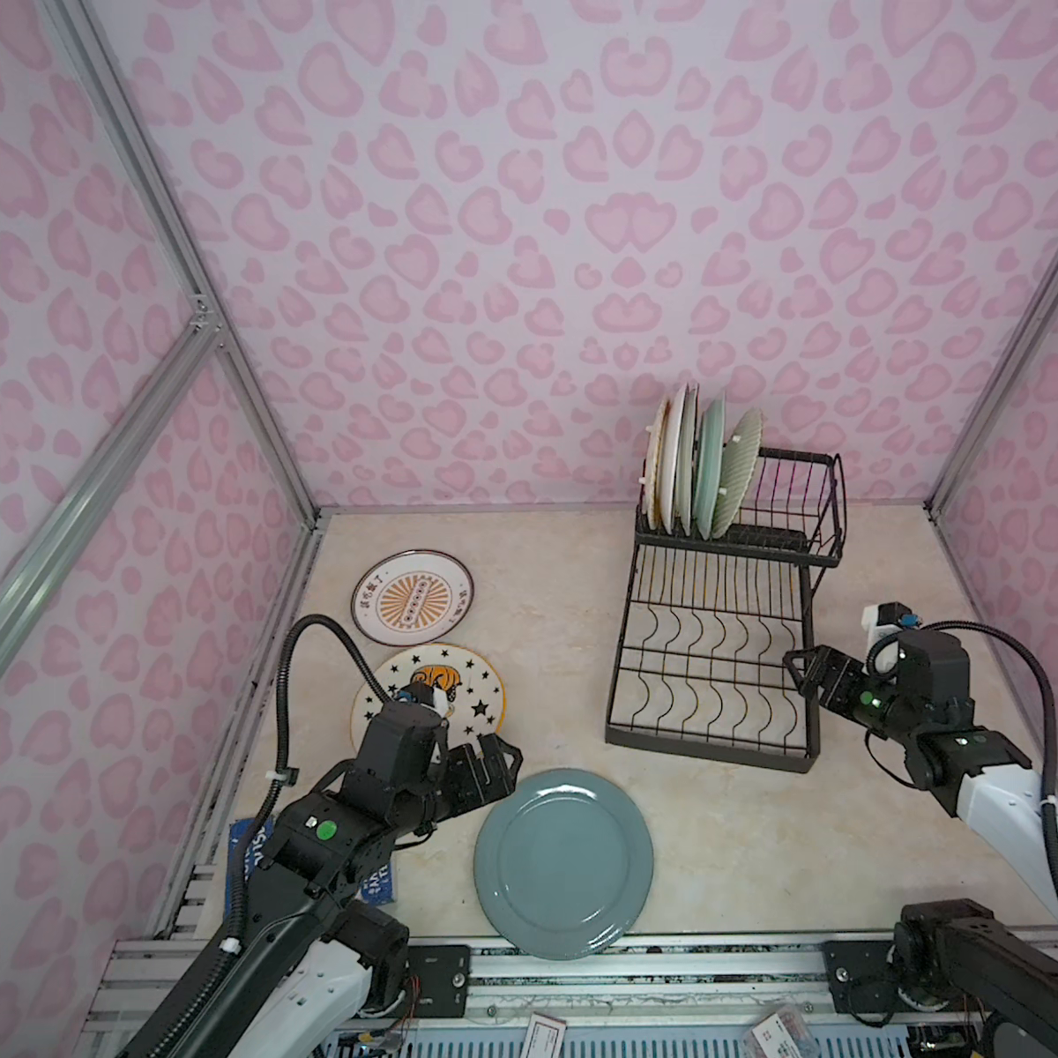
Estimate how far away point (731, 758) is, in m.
0.899
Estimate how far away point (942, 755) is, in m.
0.606
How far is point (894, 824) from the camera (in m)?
0.867
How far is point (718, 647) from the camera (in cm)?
101.0
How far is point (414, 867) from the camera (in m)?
0.833
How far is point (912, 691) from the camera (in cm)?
66.6
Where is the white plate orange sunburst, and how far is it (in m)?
(404, 597), 1.094 m
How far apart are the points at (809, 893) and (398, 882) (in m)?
0.507
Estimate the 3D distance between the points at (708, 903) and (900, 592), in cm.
60.5
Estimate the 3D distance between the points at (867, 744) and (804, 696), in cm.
8.3
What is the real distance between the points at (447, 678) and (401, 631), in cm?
12.3
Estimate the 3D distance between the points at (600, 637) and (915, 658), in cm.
49.9
